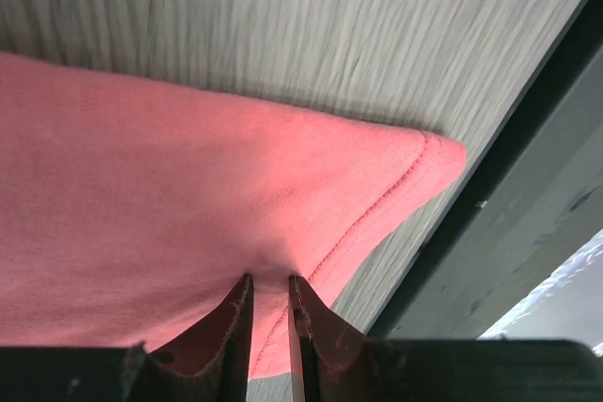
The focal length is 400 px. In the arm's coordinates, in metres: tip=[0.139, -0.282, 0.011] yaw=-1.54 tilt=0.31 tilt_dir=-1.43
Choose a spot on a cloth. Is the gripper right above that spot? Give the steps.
Cloth: pixel (119, 198)
Where the gripper would land: (271, 280)
Gap right in the picture ~ -0.040 m
Gap up in the picture ~ 0.054 m
Picture right, in the arm's axes = (cos(yaw), sin(yaw)) = (cos(-1.54), sin(-1.54)) = (0.031, -1.000)
Picture up, in the arm's axes = (-sin(yaw), cos(yaw)) = (1.000, 0.031)
Move = gap right * picture right + gap up * picture up = -0.040 * (0.031, -1.000) + 0.054 * (1.000, 0.031) = (0.053, 0.042) m
Target = tip + move = (0.139, -0.282) + (0.053, 0.042) = (0.192, -0.240) m
Length of the move = sqrt(0.053**2 + 0.042**2) = 0.068 m
Lined up (within 0.02 m)? 0.068 >= 0.02, so no
